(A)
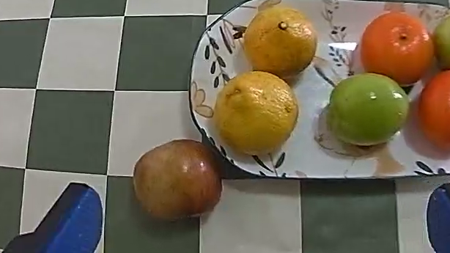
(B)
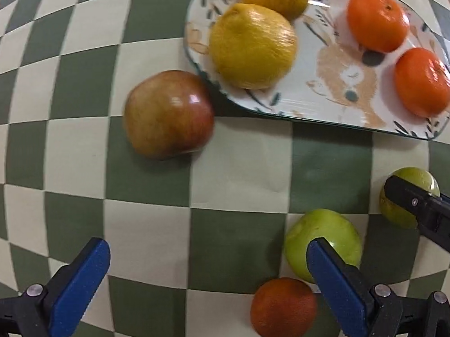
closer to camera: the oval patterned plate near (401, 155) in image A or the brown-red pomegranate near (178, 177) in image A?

Of the oval patterned plate near (401, 155) in image A and the brown-red pomegranate near (178, 177) in image A, the lower depth value goes to the brown-red pomegranate.

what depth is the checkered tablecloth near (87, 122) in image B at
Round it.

The camera sees the checkered tablecloth near (87, 122) in image B at a depth of 20 cm.

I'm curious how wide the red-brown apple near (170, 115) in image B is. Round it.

The red-brown apple near (170, 115) in image B has a width of 6 cm.

